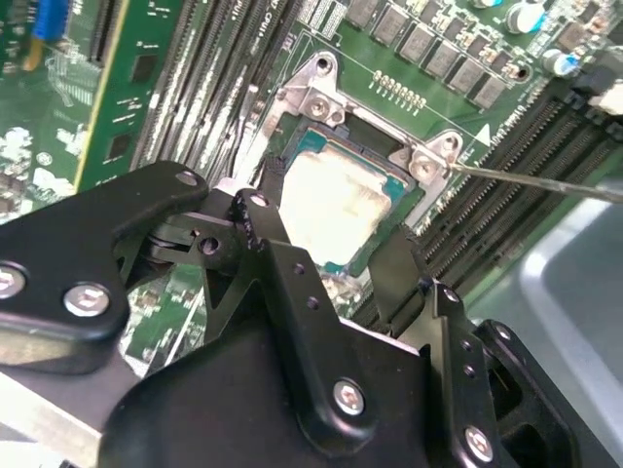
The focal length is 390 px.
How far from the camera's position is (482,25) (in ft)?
0.413

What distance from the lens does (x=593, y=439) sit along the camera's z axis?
8.6cm

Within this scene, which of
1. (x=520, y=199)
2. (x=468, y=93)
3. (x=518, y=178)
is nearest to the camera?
(x=518, y=178)

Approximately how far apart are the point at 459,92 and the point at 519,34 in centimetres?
2.5

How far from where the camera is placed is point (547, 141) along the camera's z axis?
0.144 m

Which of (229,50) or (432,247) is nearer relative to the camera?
(229,50)

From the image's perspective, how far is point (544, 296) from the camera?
159mm

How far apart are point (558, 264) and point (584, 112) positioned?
6.5 centimetres

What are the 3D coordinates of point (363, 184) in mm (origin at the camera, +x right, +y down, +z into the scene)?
(21, -18, 151)

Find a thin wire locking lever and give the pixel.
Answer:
(545, 180)

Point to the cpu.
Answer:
(336, 201)

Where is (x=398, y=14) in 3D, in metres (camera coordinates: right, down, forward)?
(0.028, -0.069, 0.122)

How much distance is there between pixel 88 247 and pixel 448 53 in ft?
0.386

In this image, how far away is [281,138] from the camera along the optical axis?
0.148 metres

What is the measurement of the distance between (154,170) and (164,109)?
0.176 feet

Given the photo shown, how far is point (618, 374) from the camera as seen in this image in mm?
122

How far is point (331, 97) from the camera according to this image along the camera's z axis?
0.452 ft

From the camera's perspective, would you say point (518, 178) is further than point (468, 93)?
No

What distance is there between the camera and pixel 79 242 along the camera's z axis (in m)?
0.068
